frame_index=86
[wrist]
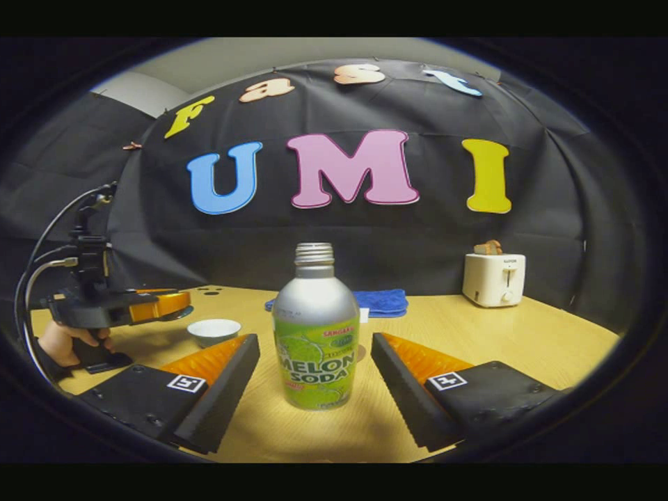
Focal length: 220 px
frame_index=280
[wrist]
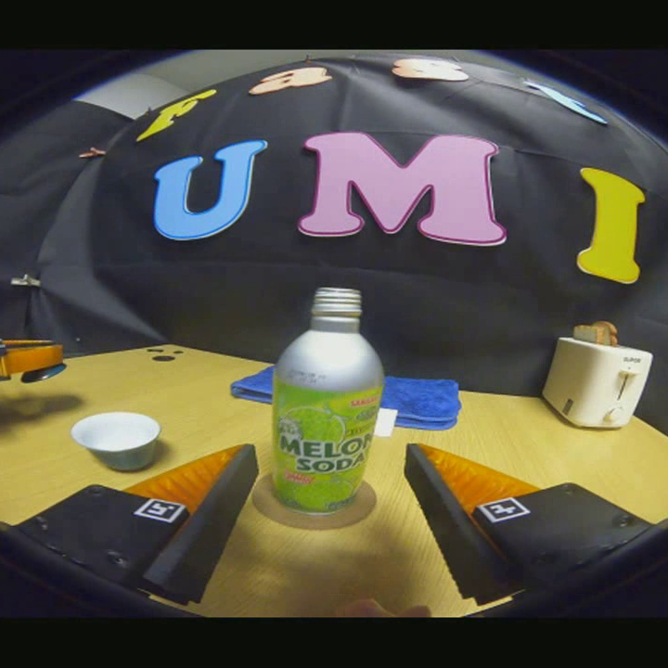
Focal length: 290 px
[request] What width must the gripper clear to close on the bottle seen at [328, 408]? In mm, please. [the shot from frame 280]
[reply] 58
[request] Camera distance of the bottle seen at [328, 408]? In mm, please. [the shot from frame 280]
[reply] 144
